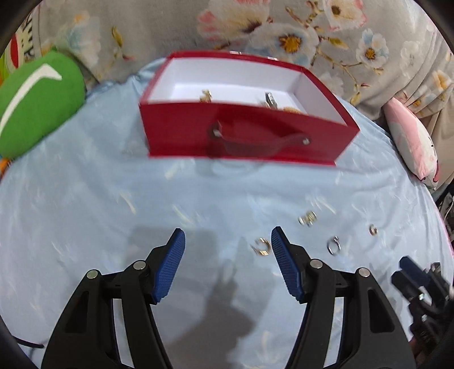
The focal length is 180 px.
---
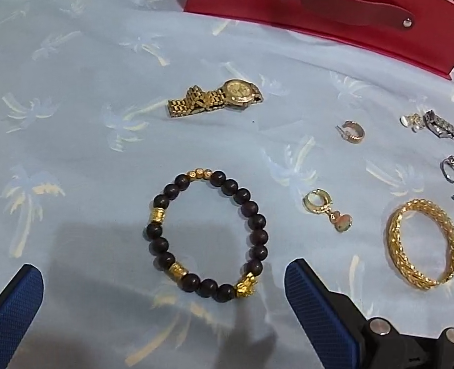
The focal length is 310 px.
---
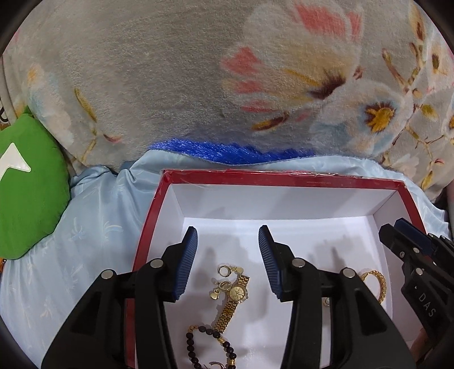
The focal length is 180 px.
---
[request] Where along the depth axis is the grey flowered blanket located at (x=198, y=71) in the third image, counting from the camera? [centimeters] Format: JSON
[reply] {"value_cm": 17.8}
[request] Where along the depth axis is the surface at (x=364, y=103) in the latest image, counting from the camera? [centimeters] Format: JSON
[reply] {"value_cm": 18.2}
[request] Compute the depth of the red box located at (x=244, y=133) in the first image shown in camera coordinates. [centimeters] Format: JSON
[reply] {"value_cm": 21.7}
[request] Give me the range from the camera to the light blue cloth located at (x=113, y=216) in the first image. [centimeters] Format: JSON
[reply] {"value_cm": 17.1}
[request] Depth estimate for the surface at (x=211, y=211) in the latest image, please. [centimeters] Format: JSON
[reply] {"value_cm": 21.7}
